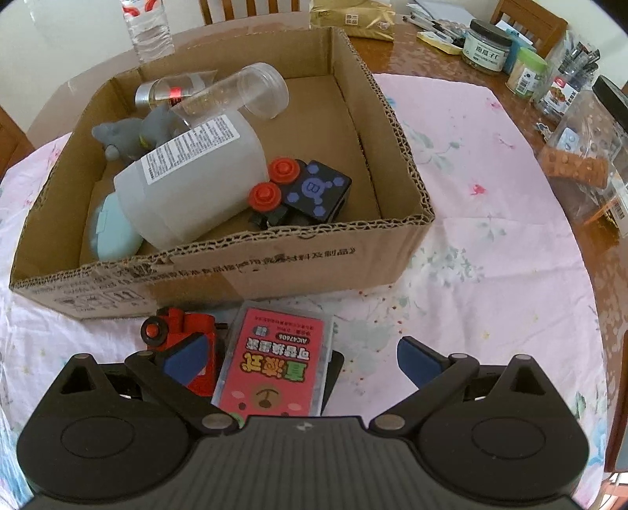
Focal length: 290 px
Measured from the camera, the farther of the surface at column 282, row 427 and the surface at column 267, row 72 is the surface at column 267, row 72.
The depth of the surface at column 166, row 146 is 0.137 meters.
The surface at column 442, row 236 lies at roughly 0.198 meters from the camera.
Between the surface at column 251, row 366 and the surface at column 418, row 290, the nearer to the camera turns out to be the surface at column 251, row 366.
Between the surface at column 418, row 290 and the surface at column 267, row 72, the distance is 0.198 meters.
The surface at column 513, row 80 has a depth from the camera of 0.278 meters.
